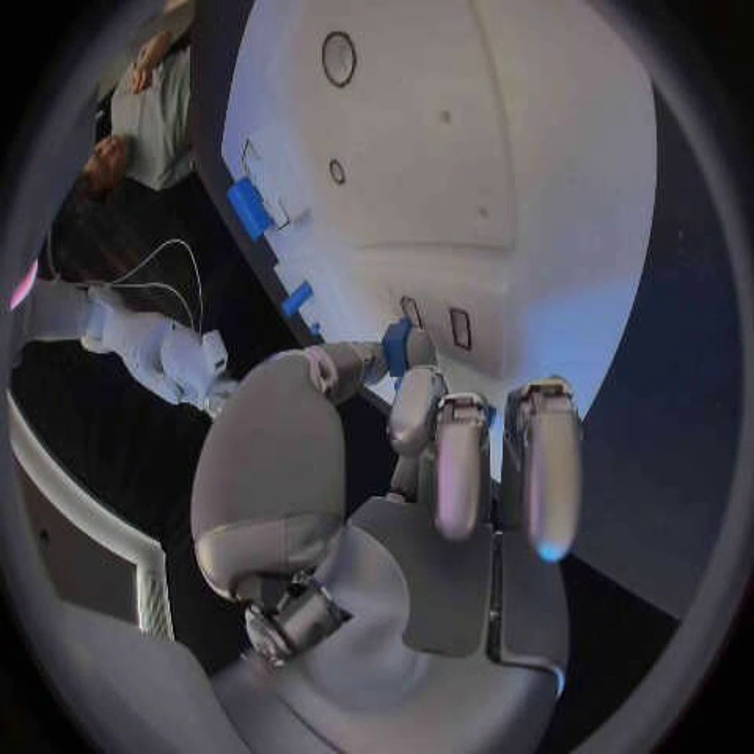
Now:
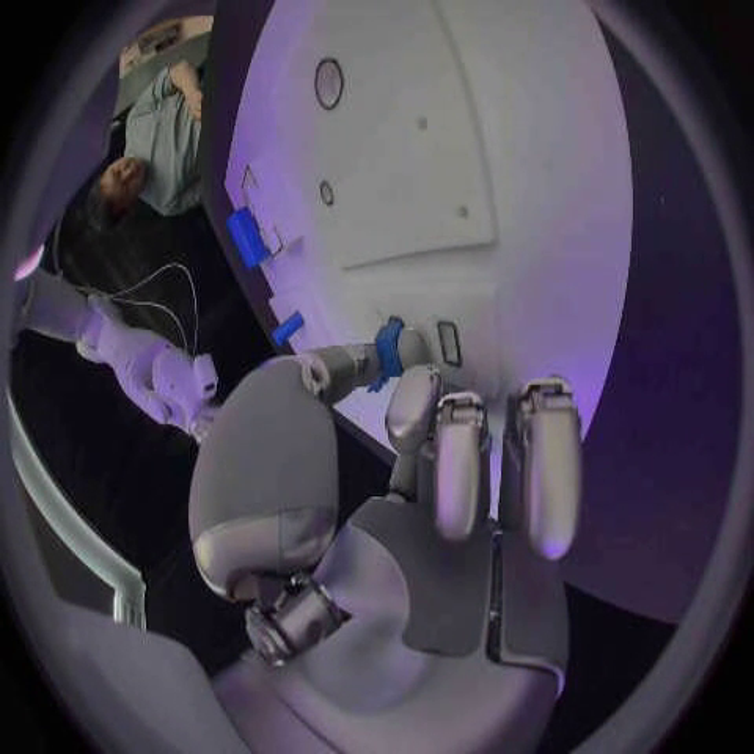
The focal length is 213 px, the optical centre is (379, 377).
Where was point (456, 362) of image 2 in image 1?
[466, 345]
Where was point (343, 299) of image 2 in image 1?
[354, 274]
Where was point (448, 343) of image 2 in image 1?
[459, 327]
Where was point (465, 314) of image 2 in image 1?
[478, 305]
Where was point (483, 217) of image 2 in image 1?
[502, 221]
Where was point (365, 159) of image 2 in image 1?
[380, 144]
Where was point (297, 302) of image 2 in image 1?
[306, 273]
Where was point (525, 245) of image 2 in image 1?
[541, 252]
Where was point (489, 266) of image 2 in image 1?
[504, 264]
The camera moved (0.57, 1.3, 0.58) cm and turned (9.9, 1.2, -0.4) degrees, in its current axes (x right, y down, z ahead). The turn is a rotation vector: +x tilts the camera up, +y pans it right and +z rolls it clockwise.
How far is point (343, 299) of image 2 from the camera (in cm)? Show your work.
Match in image 1: (354, 274)
Lens distortion: too large to triangulate
Depth ≈ 17.0 cm
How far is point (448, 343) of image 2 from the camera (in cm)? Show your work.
Match in image 1: (459, 327)
Lens distortion: too large to triangulate
Depth ≈ 11.1 cm
